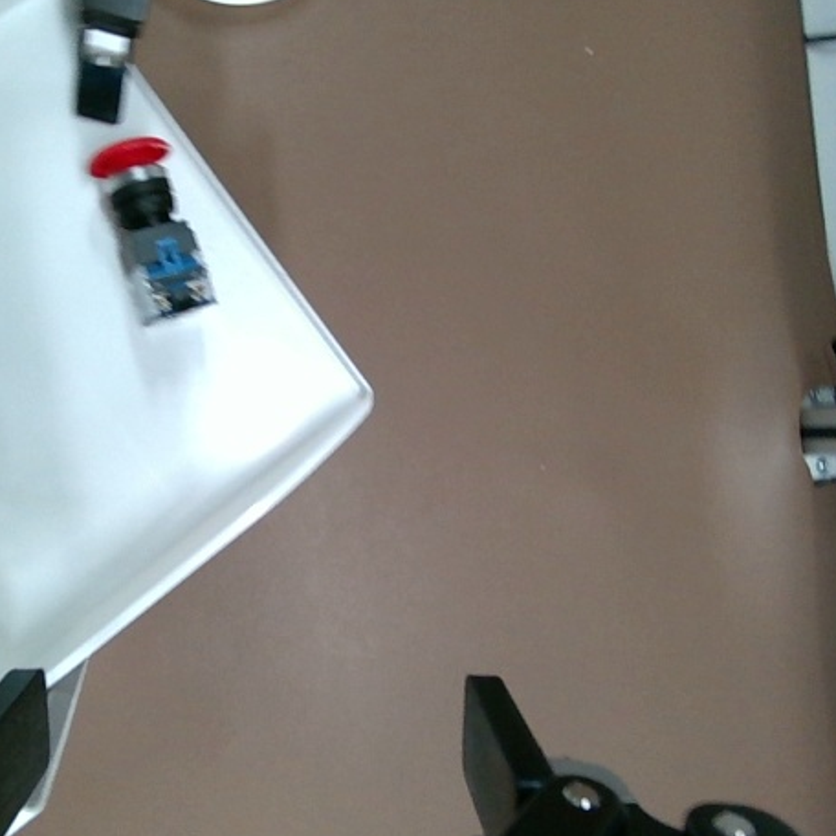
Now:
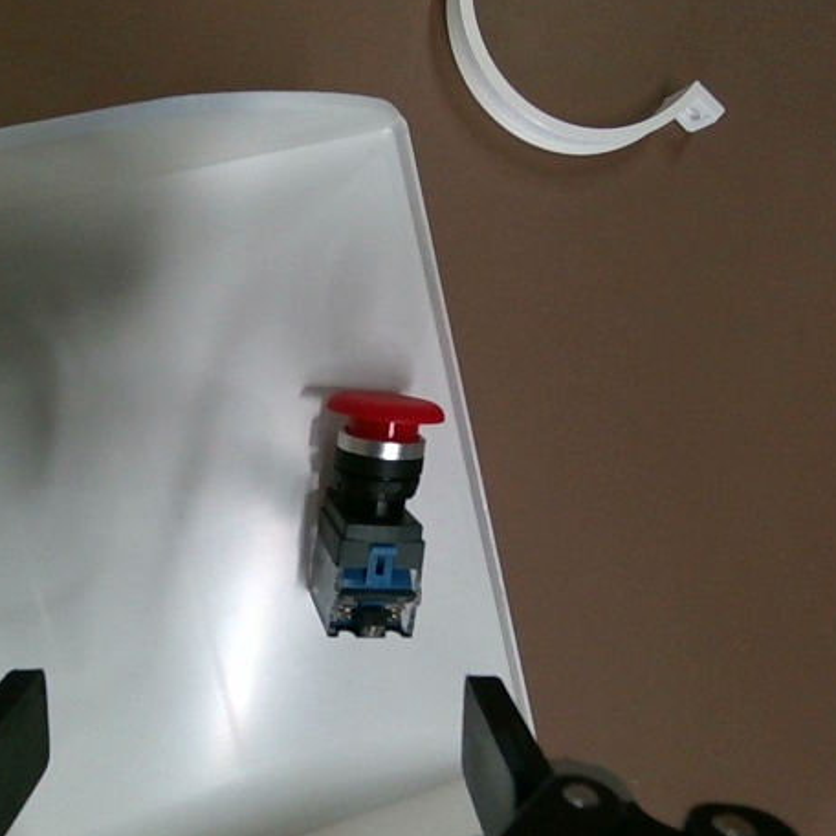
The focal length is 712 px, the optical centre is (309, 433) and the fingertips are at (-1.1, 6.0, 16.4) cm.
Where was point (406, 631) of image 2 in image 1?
[211, 300]
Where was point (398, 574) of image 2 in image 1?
[185, 257]
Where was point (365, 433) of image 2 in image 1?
[118, 171]
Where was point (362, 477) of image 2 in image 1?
[128, 201]
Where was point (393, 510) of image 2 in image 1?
[161, 217]
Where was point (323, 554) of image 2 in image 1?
[131, 266]
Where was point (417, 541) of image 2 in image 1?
[185, 230]
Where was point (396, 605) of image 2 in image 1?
[195, 282]
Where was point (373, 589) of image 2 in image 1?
[173, 275]
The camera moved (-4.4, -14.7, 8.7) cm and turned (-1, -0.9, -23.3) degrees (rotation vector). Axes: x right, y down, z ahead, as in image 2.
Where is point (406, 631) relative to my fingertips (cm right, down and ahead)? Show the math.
In image 1: (211, 300)
Lens distortion: small
Corrected for the turn = (211, 300) rotated by (1, 0.9, 23.3) degrees = (285, 262)
Parallax in y = 262 − 631 = -369 px
Pixels from centre = 262 − 433 = -171 px
Depth = (focal length × move down − pixels from centre × move ahead) ÷ parallax = (712 × (-14.7) − (-171) × 8.7) ÷ (-369) = (-10466.4 − (-1487.7)) ÷ (-369) = -8978.7 ÷ (-369) = 24.3 cm
Right of the camera = (x − centre x) × depth ÷ focal length = (406 − 309) × 24.3 ÷ 712 = 3.3 cm
Down from the camera = (y − centre y) × depth ÷ focal length = (631 − 433) × 24.3 ÷ 712 = 6.8 cm
Offset = (right, down, depth) − fingertips = (3.3, 6.8, 24.3) − (-1.1, 6.0, 16.4) = (4.4, 0.8, 7.9) cm
Is that point where the fingertips would close? no
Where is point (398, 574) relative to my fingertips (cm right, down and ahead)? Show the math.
In image 1: (185, 257)
Lens distortion: small
Corrected for the turn = (185, 257) rotated by (1, 0.9, 23.3) degrees = (278, 212)
Parallax in y = 212 − 574 = -362 px
Pixels from centre = 212 − 433 = -221 px
Depth = (focal length × move down − pixels from centre × move ahead) ÷ parallax = (712 × (-14.7) − (-221) × 8.7) ÷ (-362) = (-10466.4 − (-1922.7)) ÷ (-362) = -8543.7 ÷ (-362) = 23.6 cm
Right of the camera = (x − centre x) × depth ÷ focal length = (398 − 309) × 23.6 ÷ 712 = 3.0 cm
Down from the camera = (y − centre y) × depth ÷ focal length = (574 − 433) × 23.6 ÷ 712 = 4.7 cm
Offset = (right, down, depth) − fingertips = (3.0, 4.7, 23.6) − (-1.1, 6.0, 16.4) = (4.1, -1.3, 7.2) cm
Is that point where the fingertips would close? no
